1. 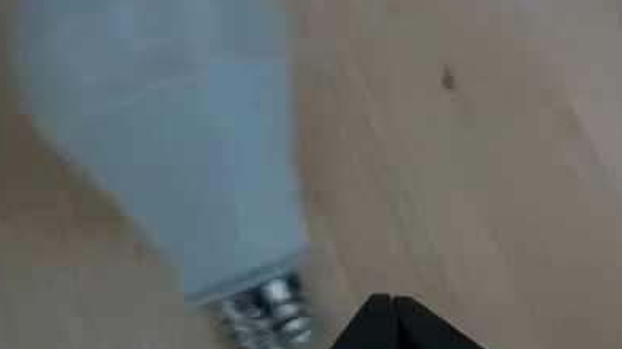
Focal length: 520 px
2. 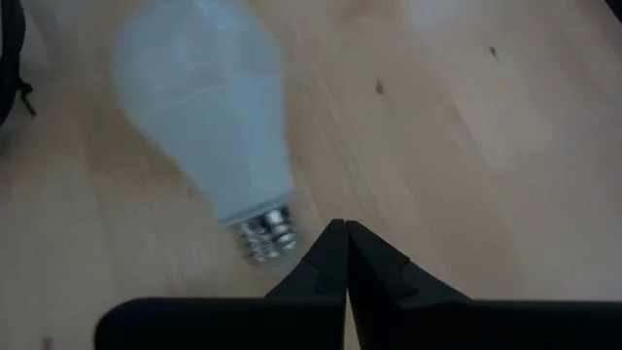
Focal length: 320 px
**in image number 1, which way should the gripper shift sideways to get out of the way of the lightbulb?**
Right.

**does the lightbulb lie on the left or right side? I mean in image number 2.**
Left.

